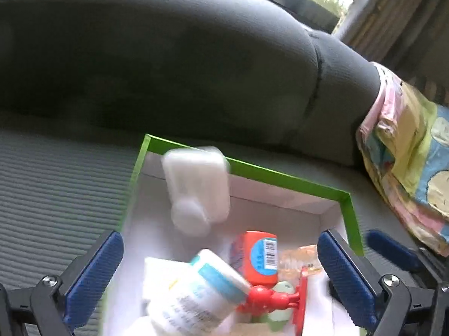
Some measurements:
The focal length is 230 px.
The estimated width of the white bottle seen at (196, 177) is 0.060m.
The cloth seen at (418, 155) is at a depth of 0.522m.
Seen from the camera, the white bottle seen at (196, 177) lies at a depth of 0.223m.
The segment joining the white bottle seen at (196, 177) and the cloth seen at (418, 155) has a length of 0.689m.
